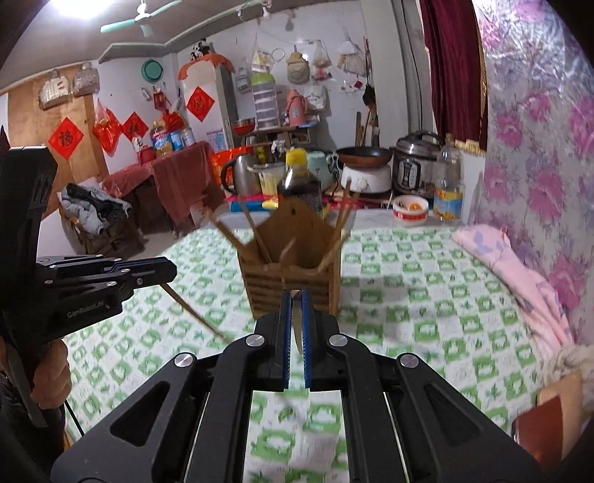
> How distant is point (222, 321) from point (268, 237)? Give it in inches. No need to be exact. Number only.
7
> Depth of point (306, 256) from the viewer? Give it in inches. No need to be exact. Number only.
14
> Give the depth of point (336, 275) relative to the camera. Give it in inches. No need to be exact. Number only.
13
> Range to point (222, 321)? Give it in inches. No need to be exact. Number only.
15
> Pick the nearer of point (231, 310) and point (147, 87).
point (231, 310)
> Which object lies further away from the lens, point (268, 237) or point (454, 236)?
point (454, 236)
